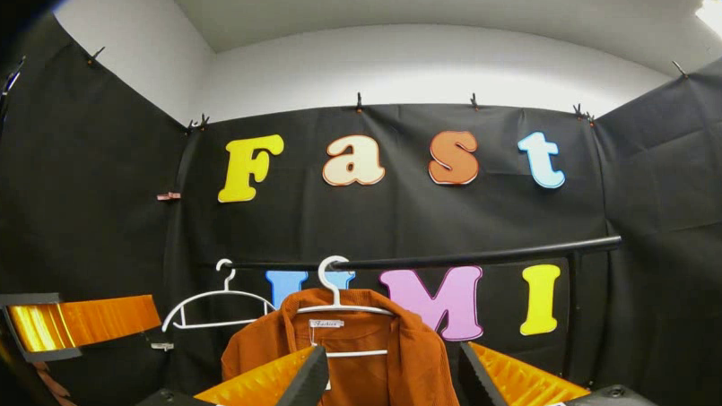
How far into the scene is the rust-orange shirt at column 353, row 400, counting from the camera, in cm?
Approximately 40.8 cm.
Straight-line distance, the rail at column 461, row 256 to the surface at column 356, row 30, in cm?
Approximately 221.0 cm.
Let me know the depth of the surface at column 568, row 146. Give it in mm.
Approximately 1034 mm.
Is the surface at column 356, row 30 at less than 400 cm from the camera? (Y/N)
Y.
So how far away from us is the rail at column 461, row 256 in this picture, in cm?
Approximately 34.6 cm.
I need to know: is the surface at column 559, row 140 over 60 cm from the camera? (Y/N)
Y.
